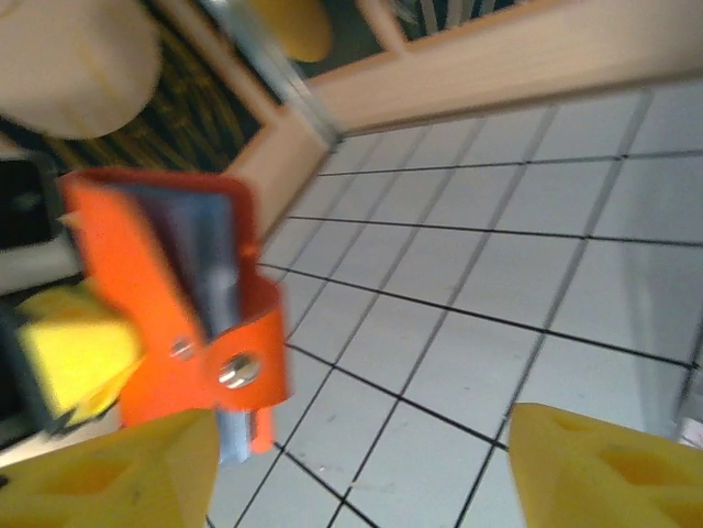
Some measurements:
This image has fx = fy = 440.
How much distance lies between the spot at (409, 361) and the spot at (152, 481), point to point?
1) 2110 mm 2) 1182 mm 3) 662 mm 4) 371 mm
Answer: 4) 371 mm
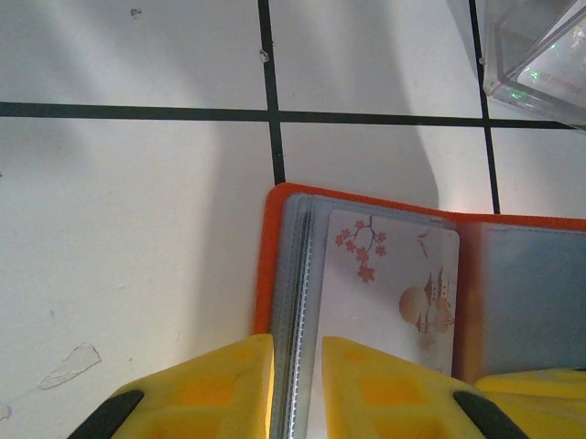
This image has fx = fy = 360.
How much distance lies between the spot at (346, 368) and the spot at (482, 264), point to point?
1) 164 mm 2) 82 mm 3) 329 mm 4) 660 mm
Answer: 2) 82 mm
